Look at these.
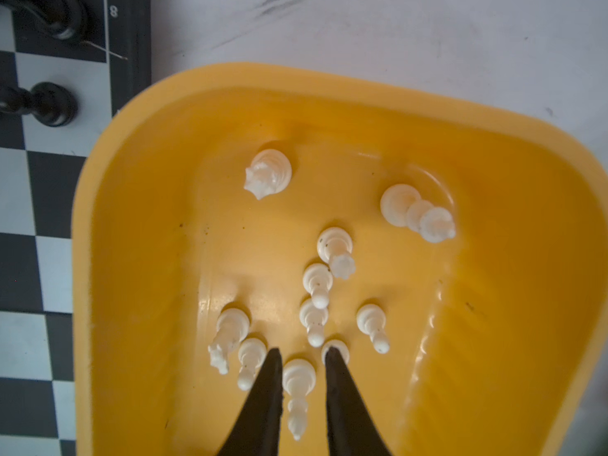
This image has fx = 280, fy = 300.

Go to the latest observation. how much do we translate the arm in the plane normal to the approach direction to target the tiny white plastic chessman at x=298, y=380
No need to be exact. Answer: Roughly 0.00 m left and 0.06 m down.
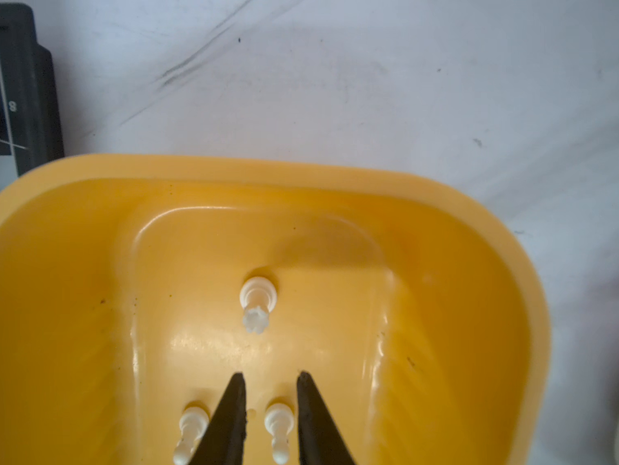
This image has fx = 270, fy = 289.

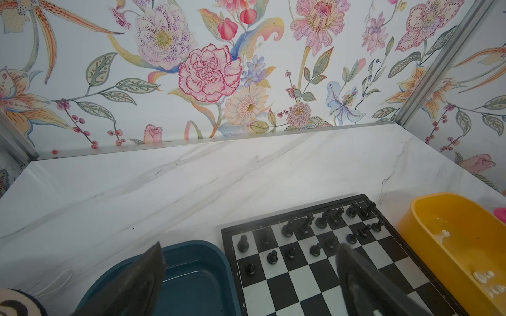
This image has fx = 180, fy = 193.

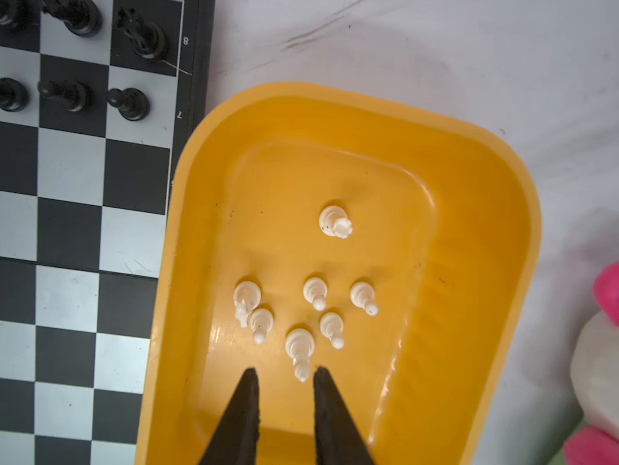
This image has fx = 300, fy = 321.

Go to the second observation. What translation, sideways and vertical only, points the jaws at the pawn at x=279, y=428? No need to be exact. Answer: Move 0.01 m right and 0.06 m down.
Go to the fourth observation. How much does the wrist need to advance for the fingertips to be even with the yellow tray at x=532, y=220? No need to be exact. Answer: Something like 0.05 m.
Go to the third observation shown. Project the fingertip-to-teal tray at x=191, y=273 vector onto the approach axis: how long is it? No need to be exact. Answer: 0.10 m from the fingertips.
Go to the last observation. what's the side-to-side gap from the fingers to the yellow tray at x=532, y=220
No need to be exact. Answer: Something like 0.11 m right.
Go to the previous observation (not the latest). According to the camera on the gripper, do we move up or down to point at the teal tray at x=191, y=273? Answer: The answer is down.
